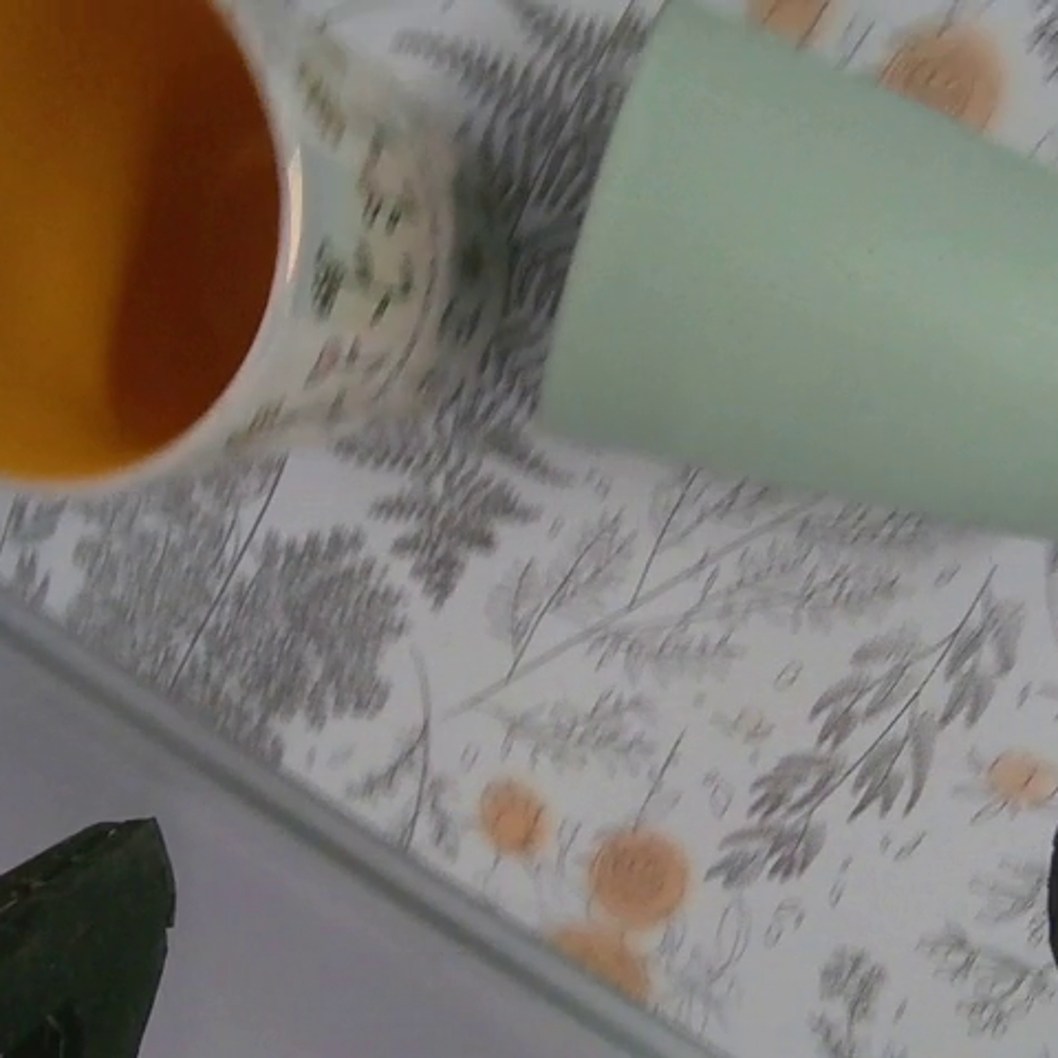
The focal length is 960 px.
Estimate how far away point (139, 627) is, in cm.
28.1
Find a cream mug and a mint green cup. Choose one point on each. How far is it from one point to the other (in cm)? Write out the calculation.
Cream mug: at (113, 197), depth ≈ 17.3 cm
Mint green cup: at (878, 325), depth ≈ 14.1 cm
Difference across the image ≈ 13.3 cm
Depth difference = 17.3 − 14.1 = 3.2 cm
Straight-line distance = √(difference across the image² + depth difference²) = √(13.3² + 3.2²) = 13.7 cm
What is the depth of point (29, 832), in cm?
28.5
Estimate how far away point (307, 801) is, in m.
0.282
